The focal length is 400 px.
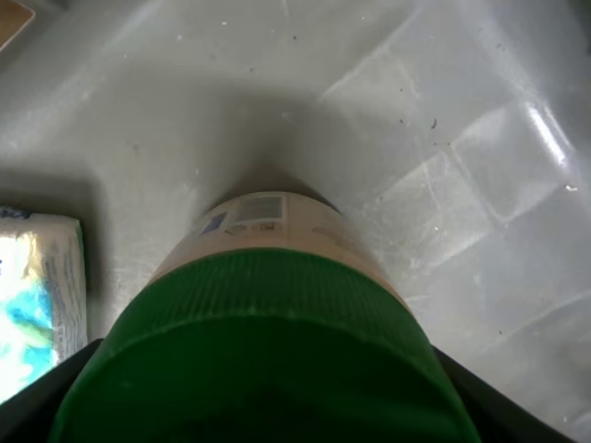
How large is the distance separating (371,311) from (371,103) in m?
0.08

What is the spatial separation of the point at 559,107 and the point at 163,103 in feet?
0.40

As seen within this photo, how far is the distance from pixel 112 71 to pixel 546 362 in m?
0.18

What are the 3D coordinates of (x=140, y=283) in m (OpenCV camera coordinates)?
(-0.055, 0.022, 0.137)

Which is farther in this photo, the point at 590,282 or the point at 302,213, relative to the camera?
the point at 590,282

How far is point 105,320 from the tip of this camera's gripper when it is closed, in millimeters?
76

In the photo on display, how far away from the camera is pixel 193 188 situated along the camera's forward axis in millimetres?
130

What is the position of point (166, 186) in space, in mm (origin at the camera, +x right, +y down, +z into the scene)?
(-43, -12, 129)

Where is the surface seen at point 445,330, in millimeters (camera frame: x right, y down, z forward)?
(53, 39, 147)

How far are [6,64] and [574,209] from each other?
0.590ft

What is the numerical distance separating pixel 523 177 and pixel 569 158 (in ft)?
0.05

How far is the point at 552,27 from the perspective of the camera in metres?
0.12

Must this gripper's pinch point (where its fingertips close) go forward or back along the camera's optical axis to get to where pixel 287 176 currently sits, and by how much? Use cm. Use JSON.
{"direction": "forward", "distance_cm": 3.5}

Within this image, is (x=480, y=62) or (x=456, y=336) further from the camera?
(x=456, y=336)

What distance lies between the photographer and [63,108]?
0.397ft

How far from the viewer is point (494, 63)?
0.405 ft

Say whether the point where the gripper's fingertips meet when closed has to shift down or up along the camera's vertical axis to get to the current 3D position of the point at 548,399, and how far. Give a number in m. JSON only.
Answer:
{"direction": "down", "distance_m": 0.032}

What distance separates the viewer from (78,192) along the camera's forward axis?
0.421ft

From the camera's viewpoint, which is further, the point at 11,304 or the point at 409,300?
the point at 409,300

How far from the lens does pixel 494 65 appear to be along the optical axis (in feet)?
0.41

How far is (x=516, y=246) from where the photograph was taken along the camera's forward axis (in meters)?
0.14

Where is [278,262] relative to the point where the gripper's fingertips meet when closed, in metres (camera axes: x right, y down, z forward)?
(0.006, -0.027, -0.025)

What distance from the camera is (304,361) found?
0.05m

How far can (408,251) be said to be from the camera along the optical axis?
0.14m

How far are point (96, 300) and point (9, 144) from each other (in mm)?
60
